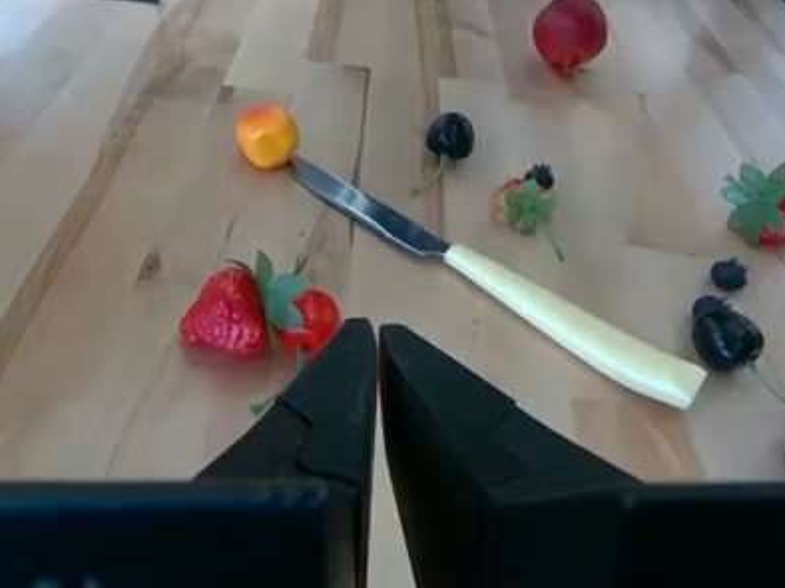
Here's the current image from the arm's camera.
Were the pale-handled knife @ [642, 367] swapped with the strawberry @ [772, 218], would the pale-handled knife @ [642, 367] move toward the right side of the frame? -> yes
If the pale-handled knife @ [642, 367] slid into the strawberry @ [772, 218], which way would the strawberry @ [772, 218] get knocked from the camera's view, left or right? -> right
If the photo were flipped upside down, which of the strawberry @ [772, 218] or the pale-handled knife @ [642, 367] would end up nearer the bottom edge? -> the strawberry
